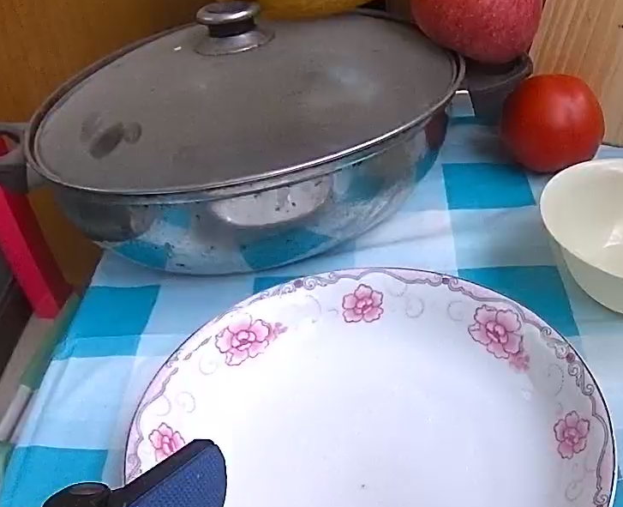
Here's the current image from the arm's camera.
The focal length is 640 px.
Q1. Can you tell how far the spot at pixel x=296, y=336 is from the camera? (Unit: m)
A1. 0.290m.

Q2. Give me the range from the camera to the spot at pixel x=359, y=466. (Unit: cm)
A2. 24.2cm.

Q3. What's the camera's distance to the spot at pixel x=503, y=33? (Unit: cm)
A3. 34.2cm.

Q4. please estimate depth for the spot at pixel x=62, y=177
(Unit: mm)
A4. 316mm.

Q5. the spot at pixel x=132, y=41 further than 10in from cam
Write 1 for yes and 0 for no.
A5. 1

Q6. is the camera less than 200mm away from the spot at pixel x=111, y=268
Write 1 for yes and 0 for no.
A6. 0

